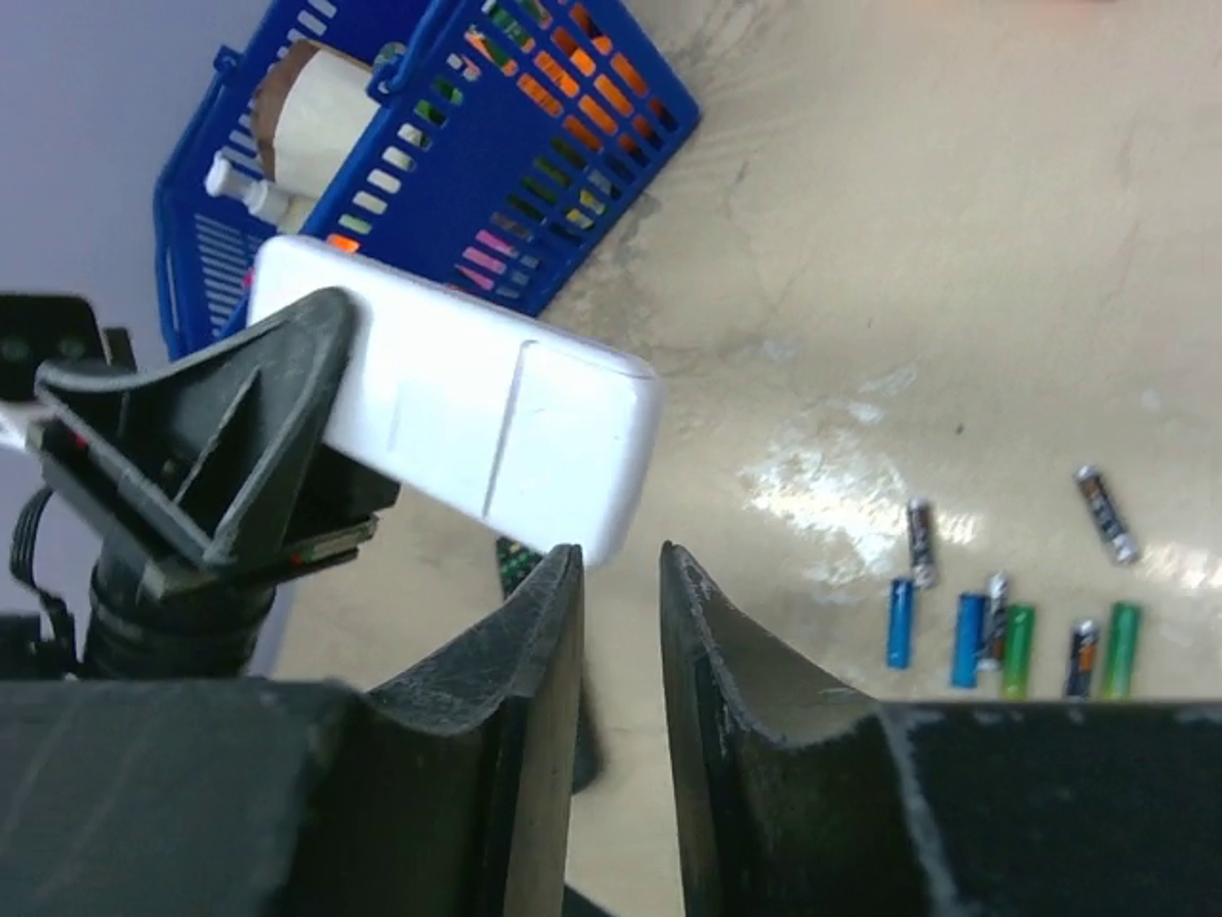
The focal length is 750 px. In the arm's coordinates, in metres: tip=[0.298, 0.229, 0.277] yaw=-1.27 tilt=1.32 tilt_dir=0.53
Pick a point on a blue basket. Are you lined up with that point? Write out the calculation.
Blue basket: pixel (531, 113)
Going straight down, the gripper lands at: (1006, 659)
Error right in the picture ≈ -0.179 m
Error up in the picture ≈ 0.327 m
Picture right, in the arm's axes = (cos(yaw), sin(yaw)) = (cos(-1.27), sin(-1.27)) = (0.296, -0.955)
Picture up, in the arm's axes = (-sin(yaw), cos(yaw)) = (0.955, 0.296)
Move = error right × picture right + error up × picture up = -0.179 × (0.296, -0.955) + 0.327 × (0.955, 0.296) = (0.259, 0.268) m
Goal = tip + move = (0.298, 0.229) + (0.259, 0.268) = (0.557, 0.497) m
Distance to move = √(0.259² + 0.268²) = 0.373 m
Lined up (within 0.02 m)? 0.373 ≥ 0.02, so no
